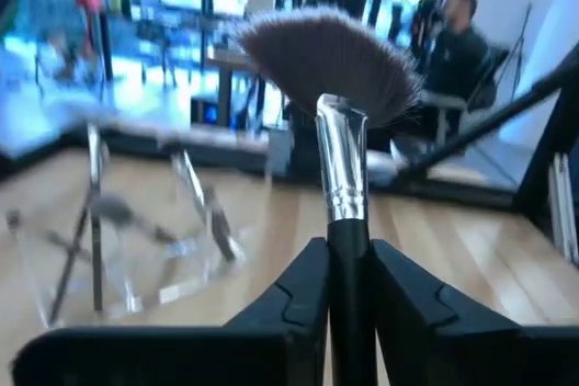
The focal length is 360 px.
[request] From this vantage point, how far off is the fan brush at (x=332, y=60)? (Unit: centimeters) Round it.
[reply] 12 cm
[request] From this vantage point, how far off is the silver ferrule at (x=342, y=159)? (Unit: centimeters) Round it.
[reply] 11 cm
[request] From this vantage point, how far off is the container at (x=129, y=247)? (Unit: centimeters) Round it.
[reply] 36 cm
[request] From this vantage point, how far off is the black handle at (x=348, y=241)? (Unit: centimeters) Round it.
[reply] 10 cm
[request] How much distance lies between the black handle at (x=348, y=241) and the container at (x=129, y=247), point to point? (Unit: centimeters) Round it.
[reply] 34 cm
